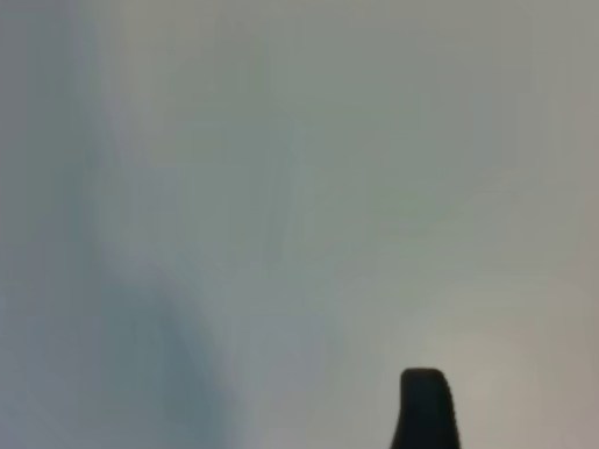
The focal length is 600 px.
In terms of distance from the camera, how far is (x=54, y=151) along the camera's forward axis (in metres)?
0.226

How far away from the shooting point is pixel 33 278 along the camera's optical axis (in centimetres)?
24.0

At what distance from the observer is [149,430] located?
260 millimetres

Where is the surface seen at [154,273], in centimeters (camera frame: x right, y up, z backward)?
(-5.7, -1.9, -23.9)

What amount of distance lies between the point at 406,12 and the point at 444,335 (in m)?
0.129

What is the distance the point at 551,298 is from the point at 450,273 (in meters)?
0.046

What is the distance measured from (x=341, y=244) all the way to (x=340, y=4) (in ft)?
0.296

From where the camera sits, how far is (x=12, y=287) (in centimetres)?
24.1

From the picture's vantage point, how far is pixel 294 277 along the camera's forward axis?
239 millimetres

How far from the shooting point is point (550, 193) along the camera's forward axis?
9.01 inches

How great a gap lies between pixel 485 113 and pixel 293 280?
0.098 meters

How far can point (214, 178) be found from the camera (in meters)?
0.228

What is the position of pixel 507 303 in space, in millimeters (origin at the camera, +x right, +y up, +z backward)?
(85, -32, -242)

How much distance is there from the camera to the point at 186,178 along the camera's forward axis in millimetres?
229

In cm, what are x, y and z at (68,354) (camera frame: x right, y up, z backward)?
(-9.2, -5.2, -24.9)

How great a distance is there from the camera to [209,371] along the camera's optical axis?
0.825ft

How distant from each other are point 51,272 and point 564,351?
20.9 centimetres

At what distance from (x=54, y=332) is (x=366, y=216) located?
132 mm
